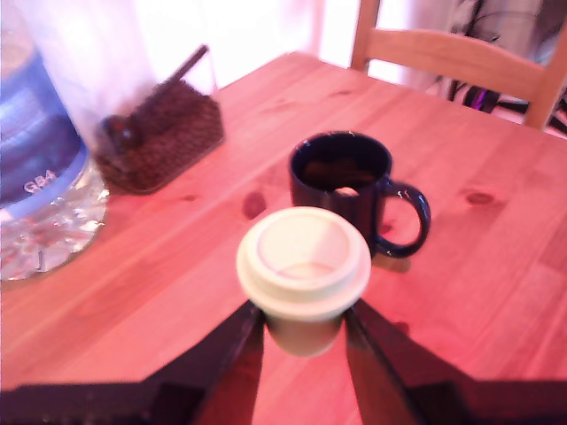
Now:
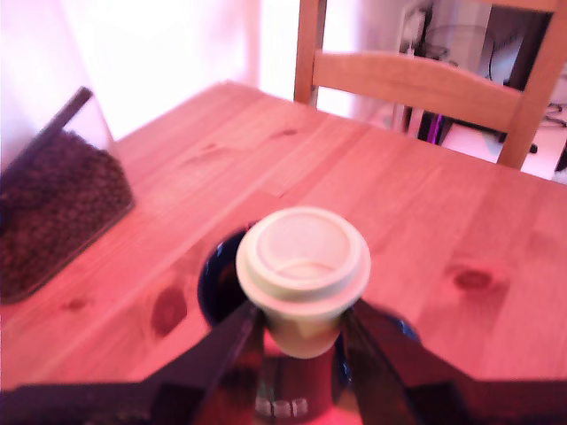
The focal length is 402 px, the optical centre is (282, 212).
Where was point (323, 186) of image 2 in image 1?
[370, 132]
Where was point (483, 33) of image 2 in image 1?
[532, 20]
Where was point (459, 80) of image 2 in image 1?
[492, 55]
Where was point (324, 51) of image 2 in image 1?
[378, 28]
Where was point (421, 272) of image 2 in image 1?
[440, 192]
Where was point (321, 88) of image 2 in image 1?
[373, 60]
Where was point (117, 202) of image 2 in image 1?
[215, 134]
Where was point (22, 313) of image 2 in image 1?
[154, 200]
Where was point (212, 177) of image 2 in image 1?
[282, 122]
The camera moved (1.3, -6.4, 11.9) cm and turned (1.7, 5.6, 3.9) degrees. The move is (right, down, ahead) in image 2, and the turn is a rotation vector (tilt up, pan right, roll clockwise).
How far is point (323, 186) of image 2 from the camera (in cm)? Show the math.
Match in image 1: (370, 132)
Lens distortion: small
Without the rotation = (370, 132) rotated by (-1.7, -5.6, -3.9) degrees = (324, 141)
Shift in y = 141 − 186 = -45 px
Pixels from centre = 141 − 212 = -71 px
Depth = (focal length × move down − pixels from centre × move ahead) / shift = (402 × (-6.4) − (-71) × 11.9) / (-45) = (-2572.8 − (-844.9)) / (-45) = -1727.9 / (-45) = 38.4 cm
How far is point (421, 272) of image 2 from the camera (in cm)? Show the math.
Match in image 1: (440, 192)
Lens distortion: small
Without the rotation = (440, 192) rotated by (-1.7, -5.6, -3.9) degrees = (395, 195)
Shift in y = 195 − 272 = -77 px
Pixels from centre = 195 − 212 = -17 px
Depth = (focal length × move down − pixels from centre × move ahead) / shift = (402 × (-6.4) − (-17) × 11.9) / (-77) = (-2572.8 − (-202.3)) / (-77) = -2370.5 / (-77) = 30.8 cm
